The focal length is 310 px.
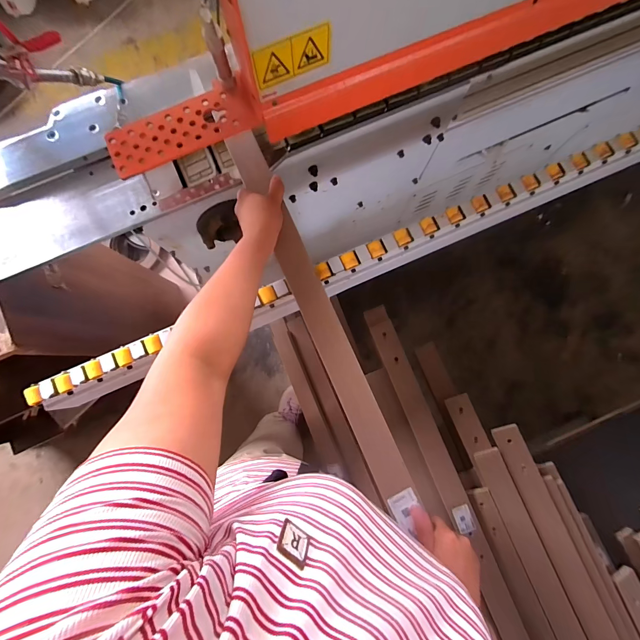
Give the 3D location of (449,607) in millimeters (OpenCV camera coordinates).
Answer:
(109, 241, 260)

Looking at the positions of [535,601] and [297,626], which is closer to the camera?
[297,626]

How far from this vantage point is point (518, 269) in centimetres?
153.8

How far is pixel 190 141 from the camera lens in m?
0.467

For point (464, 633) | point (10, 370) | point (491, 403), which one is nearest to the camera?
point (464, 633)

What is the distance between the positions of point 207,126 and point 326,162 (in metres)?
0.260

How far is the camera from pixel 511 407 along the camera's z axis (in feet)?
4.684

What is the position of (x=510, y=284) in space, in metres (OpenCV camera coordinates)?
(0.938, -0.174, 1.530)

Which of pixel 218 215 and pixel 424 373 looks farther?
pixel 424 373

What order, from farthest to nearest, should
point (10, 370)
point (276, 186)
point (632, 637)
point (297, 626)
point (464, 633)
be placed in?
1. point (10, 370)
2. point (632, 637)
3. point (276, 186)
4. point (464, 633)
5. point (297, 626)

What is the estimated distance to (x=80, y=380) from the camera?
49.6cm

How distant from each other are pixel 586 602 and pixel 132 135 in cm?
134.9

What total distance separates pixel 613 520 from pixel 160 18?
2.986 metres

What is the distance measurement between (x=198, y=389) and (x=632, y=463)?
5.383 ft

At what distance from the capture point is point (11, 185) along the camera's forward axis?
1.753ft

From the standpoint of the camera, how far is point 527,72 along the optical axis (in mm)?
693

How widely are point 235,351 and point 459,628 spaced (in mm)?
324

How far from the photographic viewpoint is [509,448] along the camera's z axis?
78.6 centimetres

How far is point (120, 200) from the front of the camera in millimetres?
528

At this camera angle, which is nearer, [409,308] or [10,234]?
[10,234]

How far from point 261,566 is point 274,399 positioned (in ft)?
4.204

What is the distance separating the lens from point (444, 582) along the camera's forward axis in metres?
0.281

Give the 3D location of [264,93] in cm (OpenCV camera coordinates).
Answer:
(-7.7, -31.4, 43.0)
